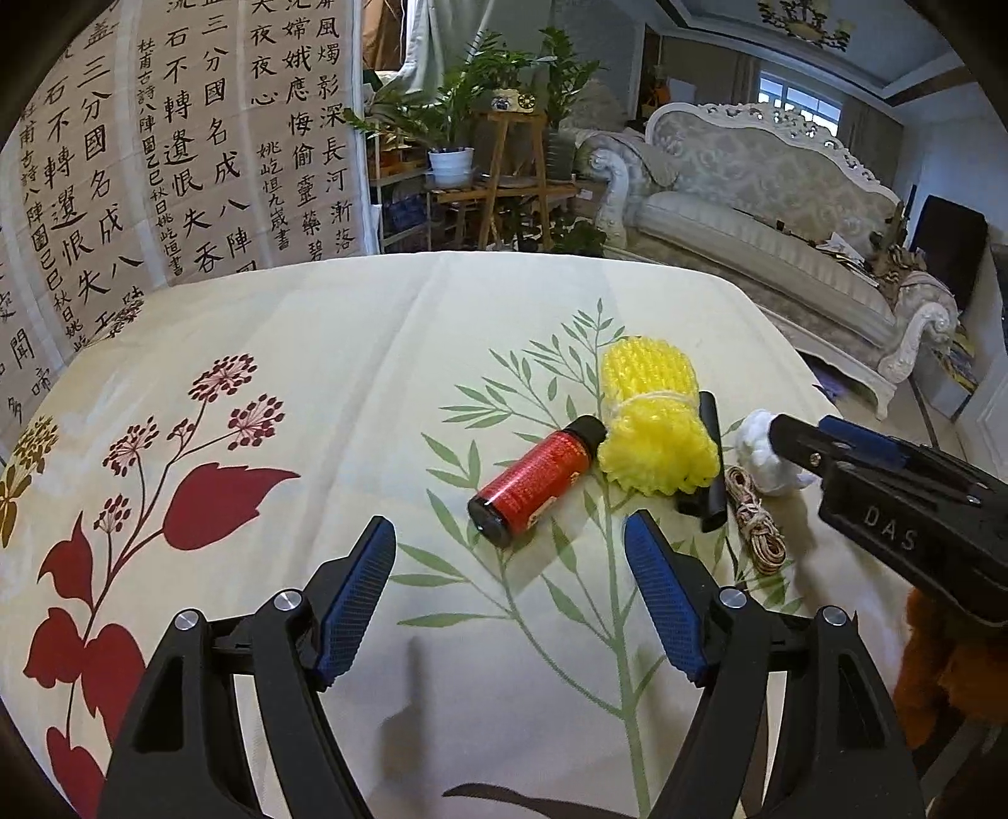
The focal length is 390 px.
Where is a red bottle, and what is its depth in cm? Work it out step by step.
Location: (536, 482)
Opposite edges: (523, 455), (557, 498)
Size in pixels = √((557 − 523)² + (498 − 455)²) = 55 px
Actual size ≈ 2.2 cm
Distance = focal length × actual size ÷ size in pixels = 390 × 2.2 ÷ 55 = 15.6 cm
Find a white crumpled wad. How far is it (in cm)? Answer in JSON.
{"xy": [765, 451], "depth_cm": 15.7}
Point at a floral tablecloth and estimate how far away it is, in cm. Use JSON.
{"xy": [328, 352], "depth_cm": 23.5}
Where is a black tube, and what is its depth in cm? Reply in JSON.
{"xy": [715, 502], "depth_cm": 15.5}
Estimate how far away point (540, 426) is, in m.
0.20
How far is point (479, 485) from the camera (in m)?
0.17
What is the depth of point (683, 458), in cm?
13.5
